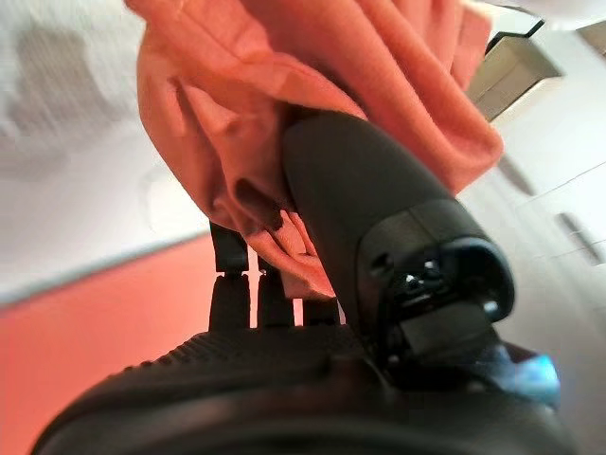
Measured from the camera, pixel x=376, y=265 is 5 cm away.
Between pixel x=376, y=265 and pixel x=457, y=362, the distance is 2 cm.
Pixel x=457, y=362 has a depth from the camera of 5 cm.
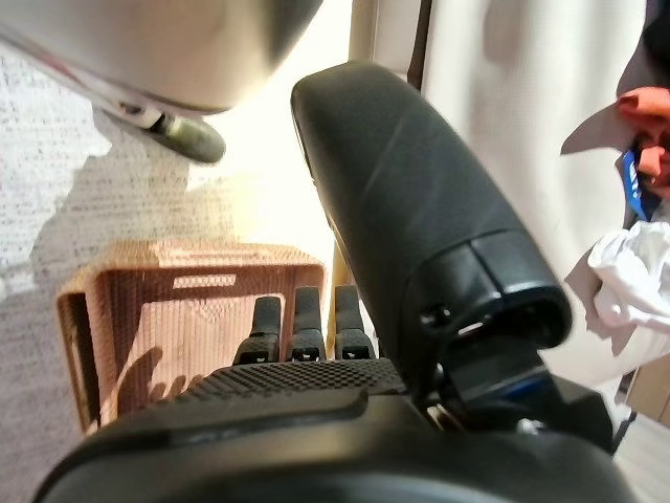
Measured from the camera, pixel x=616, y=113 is 37 cm away.
